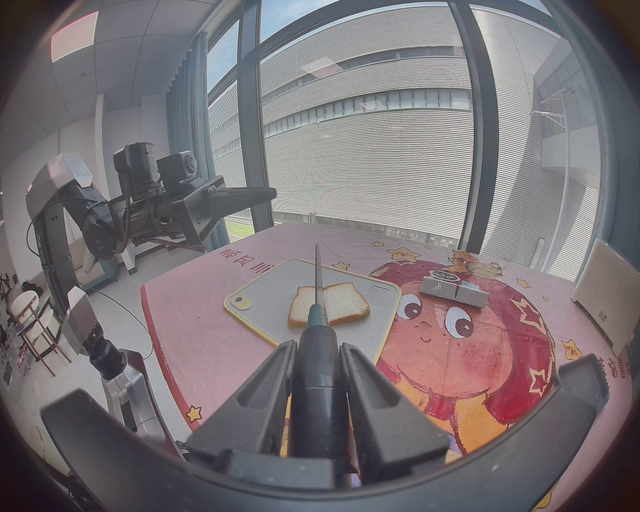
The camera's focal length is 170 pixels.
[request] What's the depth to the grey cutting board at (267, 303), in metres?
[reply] 0.268 metres or so.
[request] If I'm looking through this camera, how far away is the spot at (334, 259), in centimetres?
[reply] About 40.2 centimetres from the camera.
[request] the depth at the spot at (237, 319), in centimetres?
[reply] It's about 24.1 centimetres away.
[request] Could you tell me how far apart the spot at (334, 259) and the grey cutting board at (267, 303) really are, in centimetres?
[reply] That's roughly 19.0 centimetres.
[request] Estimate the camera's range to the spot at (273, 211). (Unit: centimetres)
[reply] It's about 144.5 centimetres away.
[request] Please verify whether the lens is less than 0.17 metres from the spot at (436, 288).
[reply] No
